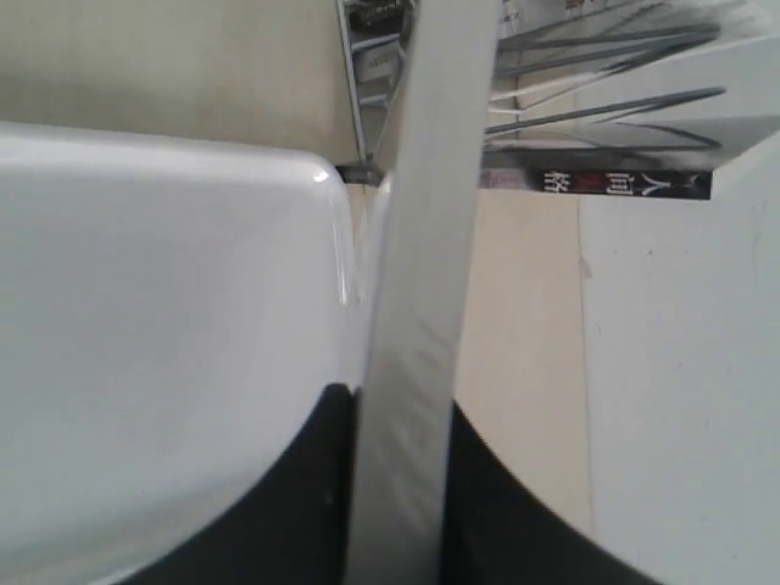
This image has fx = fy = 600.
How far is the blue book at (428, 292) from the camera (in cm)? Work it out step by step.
True size ≈ 1.2 cm
Endpoints: (376, 287), (465, 297)
Size in pixels = sqrt((465 - 376)^2 + (297 - 287)^2) = 90 px
Depth = focal length * true size / size in pixels = 600 * 1.2 / 90 = 8.0 cm
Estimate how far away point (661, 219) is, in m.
0.531
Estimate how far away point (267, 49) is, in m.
0.343
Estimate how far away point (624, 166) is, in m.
0.255
